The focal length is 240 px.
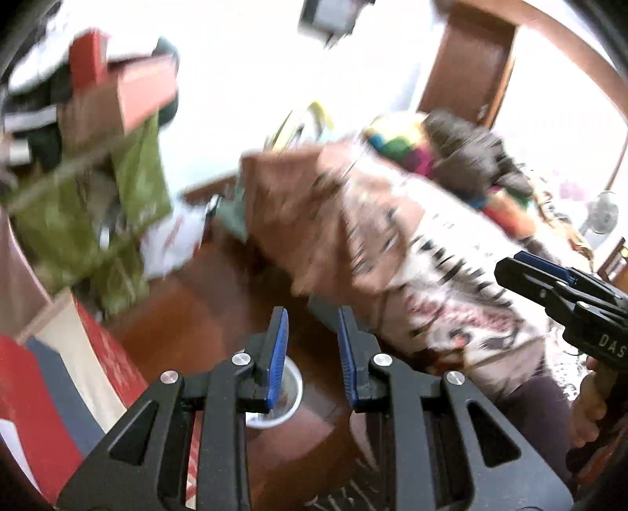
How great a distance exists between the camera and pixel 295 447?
1.654 ft

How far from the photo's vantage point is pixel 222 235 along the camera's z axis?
100.4 centimetres

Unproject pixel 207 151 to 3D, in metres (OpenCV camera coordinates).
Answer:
(-0.520, -0.494, 1.014)

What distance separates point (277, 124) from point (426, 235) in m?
1.141

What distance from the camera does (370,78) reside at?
158.2cm

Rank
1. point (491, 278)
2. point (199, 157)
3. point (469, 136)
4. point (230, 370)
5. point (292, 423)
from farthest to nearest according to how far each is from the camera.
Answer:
point (199, 157), point (469, 136), point (292, 423), point (491, 278), point (230, 370)

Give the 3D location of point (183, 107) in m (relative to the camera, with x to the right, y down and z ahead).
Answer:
(-0.547, -0.610, 0.764)

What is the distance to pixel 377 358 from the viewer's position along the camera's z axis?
7.7 cm

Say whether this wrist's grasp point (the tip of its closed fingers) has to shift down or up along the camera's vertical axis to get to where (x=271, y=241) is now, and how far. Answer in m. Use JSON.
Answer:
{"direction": "up", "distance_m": 0.066}

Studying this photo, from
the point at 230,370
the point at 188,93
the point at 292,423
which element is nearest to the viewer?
the point at 230,370

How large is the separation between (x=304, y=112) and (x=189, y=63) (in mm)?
839

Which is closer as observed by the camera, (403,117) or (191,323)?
(191,323)

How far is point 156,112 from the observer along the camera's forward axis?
0.370 meters

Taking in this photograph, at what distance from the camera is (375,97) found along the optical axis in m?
1.831

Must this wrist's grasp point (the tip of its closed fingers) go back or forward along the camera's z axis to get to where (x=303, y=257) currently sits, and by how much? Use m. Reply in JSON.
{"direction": "forward", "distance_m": 0.379}

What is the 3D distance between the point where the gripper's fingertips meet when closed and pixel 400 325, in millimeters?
382

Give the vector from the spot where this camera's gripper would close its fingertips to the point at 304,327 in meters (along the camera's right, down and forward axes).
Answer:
(-0.032, 0.215, 0.659)

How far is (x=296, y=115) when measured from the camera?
1219 millimetres

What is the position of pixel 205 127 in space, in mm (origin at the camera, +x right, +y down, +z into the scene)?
(-501, -576, 918)

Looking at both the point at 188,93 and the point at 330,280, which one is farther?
the point at 188,93

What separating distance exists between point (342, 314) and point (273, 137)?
54.28 inches

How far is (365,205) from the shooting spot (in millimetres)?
472

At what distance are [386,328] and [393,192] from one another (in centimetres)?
33.2

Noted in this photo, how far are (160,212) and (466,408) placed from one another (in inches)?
26.02

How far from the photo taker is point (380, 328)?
1.621 feet

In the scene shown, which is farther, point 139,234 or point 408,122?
point 408,122

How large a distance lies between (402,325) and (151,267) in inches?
32.75
